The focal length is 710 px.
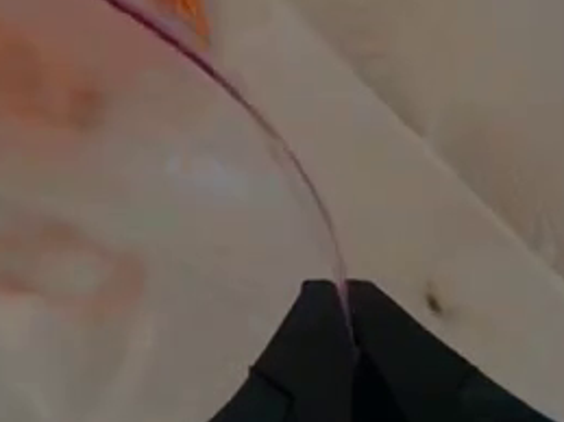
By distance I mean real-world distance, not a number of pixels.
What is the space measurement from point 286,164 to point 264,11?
0.181 ft

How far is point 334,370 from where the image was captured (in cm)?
7.6

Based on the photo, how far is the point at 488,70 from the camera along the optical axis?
24.5cm

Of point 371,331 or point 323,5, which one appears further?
point 323,5

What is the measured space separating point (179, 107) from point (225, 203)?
3.8 centimetres

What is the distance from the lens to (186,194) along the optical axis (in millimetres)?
257

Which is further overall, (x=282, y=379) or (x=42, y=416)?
(x=42, y=416)

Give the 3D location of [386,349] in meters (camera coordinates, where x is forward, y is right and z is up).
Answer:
(0.082, 0.012, -0.016)

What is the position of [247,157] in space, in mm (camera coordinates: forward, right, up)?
(254, -13, 19)

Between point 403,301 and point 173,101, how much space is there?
0.110 meters

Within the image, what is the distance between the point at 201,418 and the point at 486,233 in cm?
12.3

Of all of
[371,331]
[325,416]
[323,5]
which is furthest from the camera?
[323,5]

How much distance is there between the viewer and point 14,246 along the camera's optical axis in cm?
26.3

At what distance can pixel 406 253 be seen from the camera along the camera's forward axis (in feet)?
0.823

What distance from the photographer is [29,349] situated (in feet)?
0.870

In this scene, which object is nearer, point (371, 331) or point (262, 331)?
point (371, 331)

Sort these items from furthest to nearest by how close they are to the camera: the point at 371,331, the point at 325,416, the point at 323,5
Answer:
1. the point at 323,5
2. the point at 371,331
3. the point at 325,416

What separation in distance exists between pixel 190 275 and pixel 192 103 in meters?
0.062

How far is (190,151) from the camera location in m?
0.256

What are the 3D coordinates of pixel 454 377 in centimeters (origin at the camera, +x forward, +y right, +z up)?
(7.4, 1.8, -1.7)

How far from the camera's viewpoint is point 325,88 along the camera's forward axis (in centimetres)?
25.0

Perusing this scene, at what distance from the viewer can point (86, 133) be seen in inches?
10.18

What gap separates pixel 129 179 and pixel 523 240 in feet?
0.468
